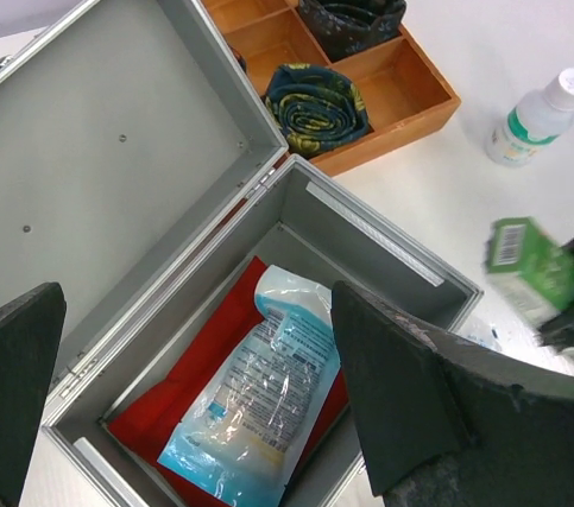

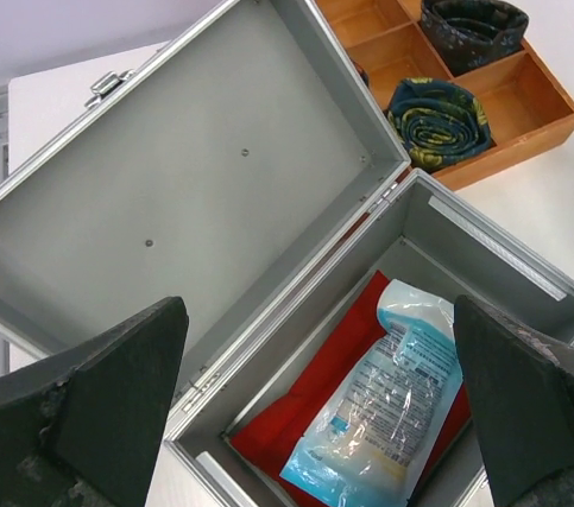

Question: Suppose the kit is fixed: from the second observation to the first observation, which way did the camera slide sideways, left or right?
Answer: Right

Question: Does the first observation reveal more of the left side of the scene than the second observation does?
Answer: No

